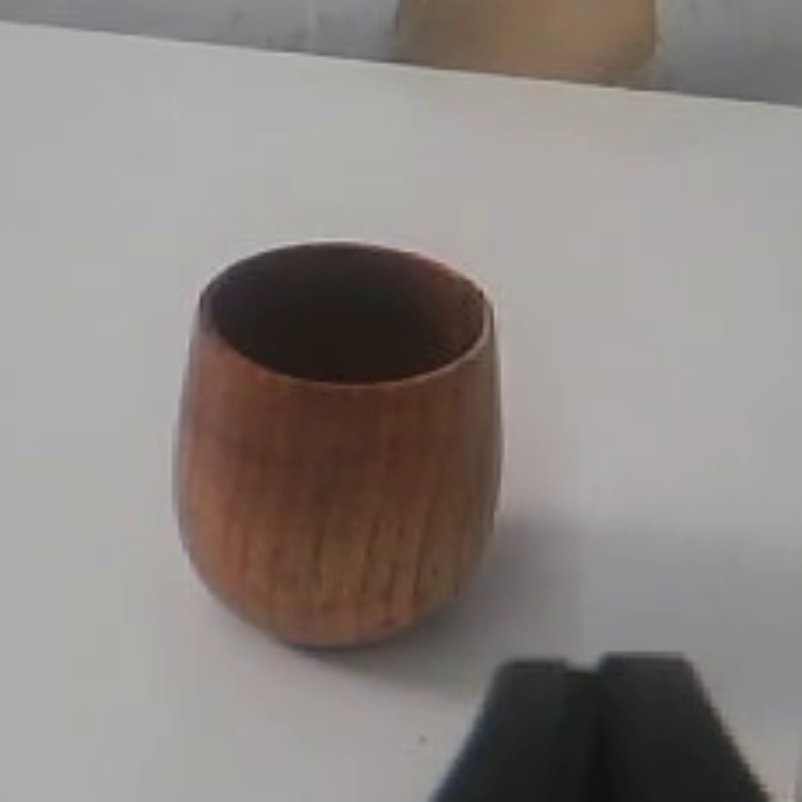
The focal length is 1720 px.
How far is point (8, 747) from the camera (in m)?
0.352
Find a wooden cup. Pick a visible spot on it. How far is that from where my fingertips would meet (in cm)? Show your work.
Where the fingertips would meet: pixel (592, 754), depth ≈ 12.0 cm
Wooden cup: pixel (341, 397), depth ≈ 34.2 cm
Ahead = object depth - fingertip depth = 34.2 - 12.0 = 22.2 cm
Right of the fingertips ≈ -4.7 cm
Down from the fingertips ≈ -1.1 cm
Distance = √(ahead² + right² + down²) = √(22.2² + (-4.7)² + (-1.1)²) = 22.7 cm
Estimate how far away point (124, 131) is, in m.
0.638
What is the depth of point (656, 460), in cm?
48.1
